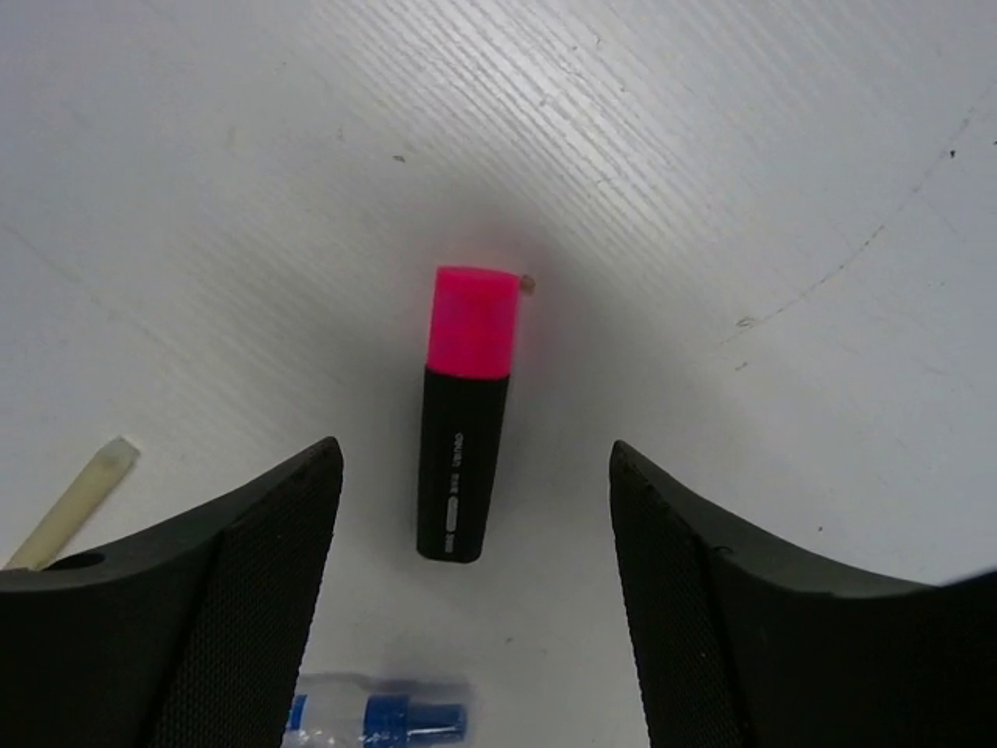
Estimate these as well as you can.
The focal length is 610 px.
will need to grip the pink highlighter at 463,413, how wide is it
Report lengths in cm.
The pink highlighter at 463,413: about 2.6cm.

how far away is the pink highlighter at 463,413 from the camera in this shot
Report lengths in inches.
7.7in or so.

